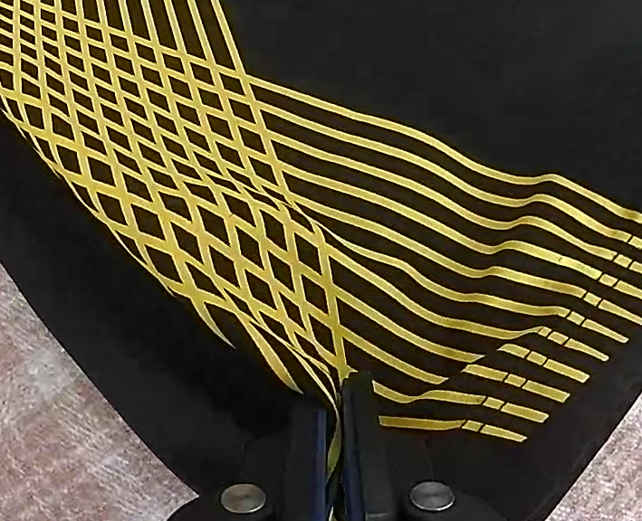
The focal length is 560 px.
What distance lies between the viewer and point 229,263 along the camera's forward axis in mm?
132

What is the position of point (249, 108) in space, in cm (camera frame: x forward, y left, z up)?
(14.4, 1.9, 4.0)

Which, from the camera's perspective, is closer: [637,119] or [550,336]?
[550,336]

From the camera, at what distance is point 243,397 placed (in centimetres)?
12.4

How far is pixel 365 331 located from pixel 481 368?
0.096 feet

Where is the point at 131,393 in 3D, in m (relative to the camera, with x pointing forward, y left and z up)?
(0.125, 0.045, -0.032)

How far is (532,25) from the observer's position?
156 mm

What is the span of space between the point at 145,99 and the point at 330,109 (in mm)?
51

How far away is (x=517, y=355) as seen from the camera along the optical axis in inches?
5.01

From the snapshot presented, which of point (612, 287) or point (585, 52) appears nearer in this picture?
point (612, 287)

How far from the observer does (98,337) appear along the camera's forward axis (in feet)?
0.42

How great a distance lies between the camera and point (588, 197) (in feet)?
0.46

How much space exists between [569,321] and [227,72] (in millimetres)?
112

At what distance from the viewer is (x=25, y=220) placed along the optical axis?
134 millimetres

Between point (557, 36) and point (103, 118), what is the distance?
140mm

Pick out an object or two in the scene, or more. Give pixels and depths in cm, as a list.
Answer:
- pants [317, 23]: 15.2 cm

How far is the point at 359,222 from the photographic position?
13.7 cm
